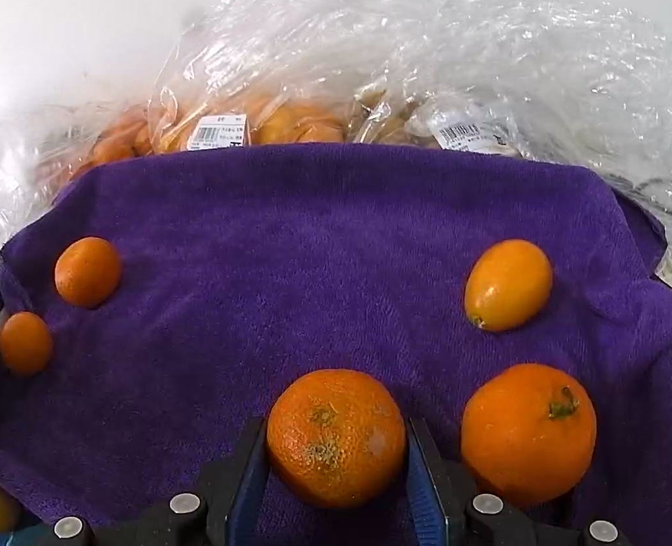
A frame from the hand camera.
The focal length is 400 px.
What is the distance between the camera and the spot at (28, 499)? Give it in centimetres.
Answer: roughly 8.0 centimetres
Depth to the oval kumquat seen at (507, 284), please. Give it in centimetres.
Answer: roughly 13.6 centimetres
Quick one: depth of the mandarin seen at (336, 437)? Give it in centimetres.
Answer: roughly 9.4 centimetres
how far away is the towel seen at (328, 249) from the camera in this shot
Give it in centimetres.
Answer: roughly 19.4 centimetres
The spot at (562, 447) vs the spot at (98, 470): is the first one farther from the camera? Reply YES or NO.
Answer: NO
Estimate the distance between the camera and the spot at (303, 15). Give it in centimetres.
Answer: roughly 26.0 centimetres
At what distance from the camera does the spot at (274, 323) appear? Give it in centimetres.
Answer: roughly 16.3 centimetres
